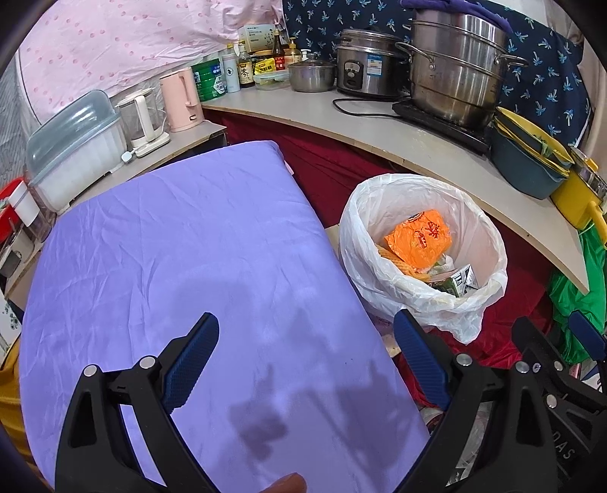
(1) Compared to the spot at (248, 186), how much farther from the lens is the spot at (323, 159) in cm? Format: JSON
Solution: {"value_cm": 22.0}
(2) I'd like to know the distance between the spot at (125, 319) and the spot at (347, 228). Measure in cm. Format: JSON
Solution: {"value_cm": 31.7}
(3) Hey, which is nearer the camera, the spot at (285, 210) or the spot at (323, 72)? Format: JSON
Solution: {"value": "spot at (285, 210)"}
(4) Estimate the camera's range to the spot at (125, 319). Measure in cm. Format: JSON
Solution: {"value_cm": 22.9}
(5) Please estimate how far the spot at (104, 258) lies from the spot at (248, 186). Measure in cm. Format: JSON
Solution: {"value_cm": 29.7}
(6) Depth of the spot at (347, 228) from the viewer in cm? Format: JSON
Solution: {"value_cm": 28.6}
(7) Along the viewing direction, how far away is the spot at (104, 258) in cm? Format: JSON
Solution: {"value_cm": 29.3}
